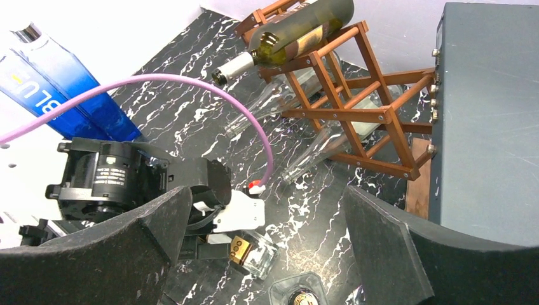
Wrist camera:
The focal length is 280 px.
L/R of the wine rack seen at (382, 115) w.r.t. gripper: right
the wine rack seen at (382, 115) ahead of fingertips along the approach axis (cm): 20.6
